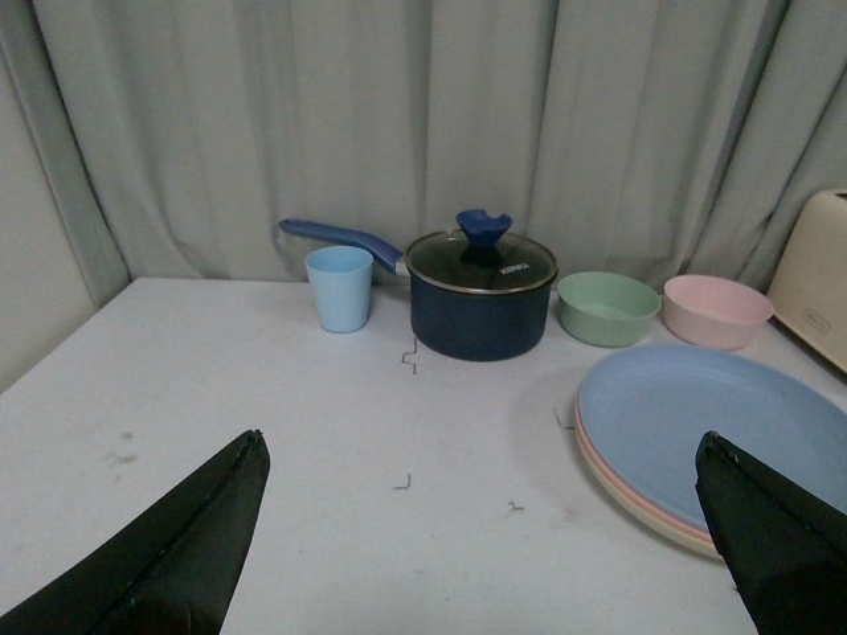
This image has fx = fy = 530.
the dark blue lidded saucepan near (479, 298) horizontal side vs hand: Right
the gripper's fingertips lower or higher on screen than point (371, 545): Higher
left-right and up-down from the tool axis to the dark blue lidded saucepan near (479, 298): 1.9 inches right and 6.8 inches down
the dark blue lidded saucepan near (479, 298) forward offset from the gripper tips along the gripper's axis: 15.6 inches
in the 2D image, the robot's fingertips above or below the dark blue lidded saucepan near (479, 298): Below
